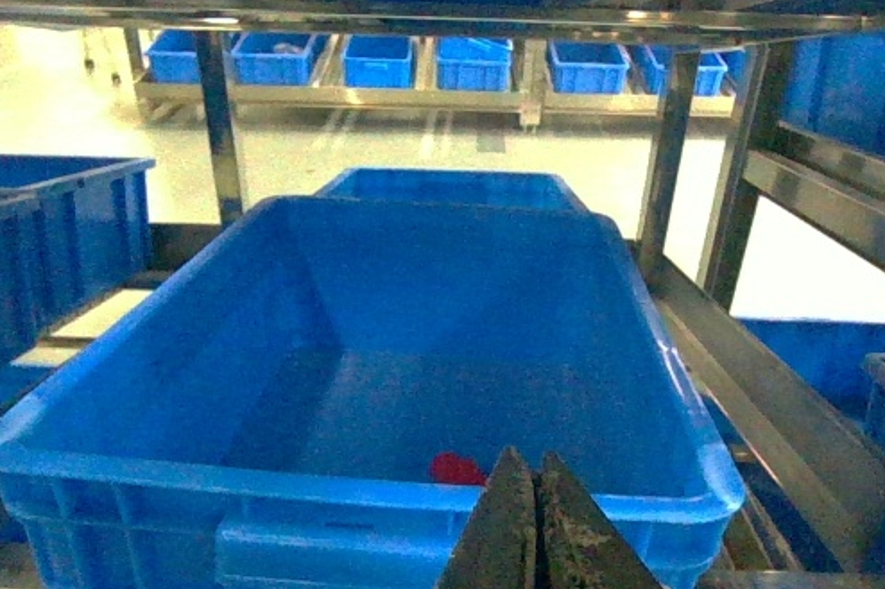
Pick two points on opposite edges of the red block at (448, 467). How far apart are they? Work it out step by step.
Actual span ≈ 3.8 cm
Edge pixels: (430, 467), (480, 469)
Span in the image = sqrt((480 - 430)^2 + (469 - 467)^2) = 50 px
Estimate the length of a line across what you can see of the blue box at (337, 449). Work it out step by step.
Actual span ≈ 34.6 cm
Edge pixels: (32, 550), (670, 341)
Span in the image = sqrt((670 - 32)^2 + (550 - 341)^2) = 671 px
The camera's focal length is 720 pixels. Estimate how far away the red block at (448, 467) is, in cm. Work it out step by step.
Depth = focal length * actual span / span in the image = 720 * 3.8 / 50 = 54.7 cm
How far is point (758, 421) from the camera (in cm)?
71.9
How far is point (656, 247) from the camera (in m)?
1.07
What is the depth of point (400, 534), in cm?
28.2
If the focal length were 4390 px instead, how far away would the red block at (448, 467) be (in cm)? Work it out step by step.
Depth = focal length * actual span / span in the image = 4390 * 3.8 / 50 = 333.6 cm
